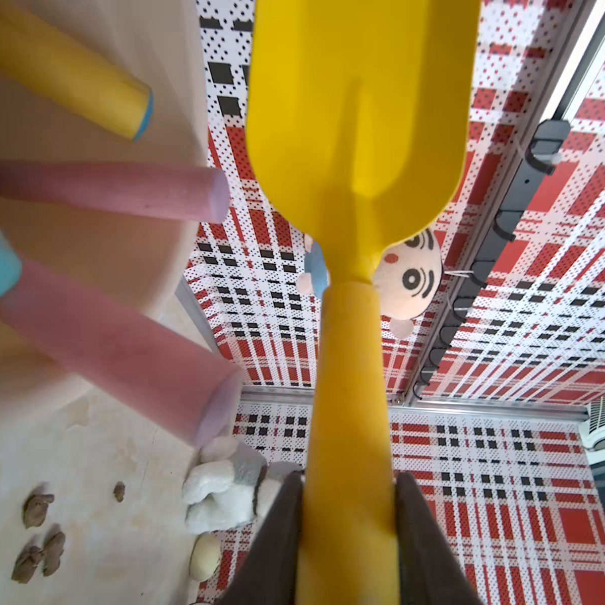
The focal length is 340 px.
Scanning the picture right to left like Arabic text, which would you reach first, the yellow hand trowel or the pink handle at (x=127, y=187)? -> The yellow hand trowel
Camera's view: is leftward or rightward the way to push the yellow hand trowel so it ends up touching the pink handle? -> Leftward
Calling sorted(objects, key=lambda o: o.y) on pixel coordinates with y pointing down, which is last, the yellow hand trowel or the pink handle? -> The pink handle
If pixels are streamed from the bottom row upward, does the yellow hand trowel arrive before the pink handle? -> No
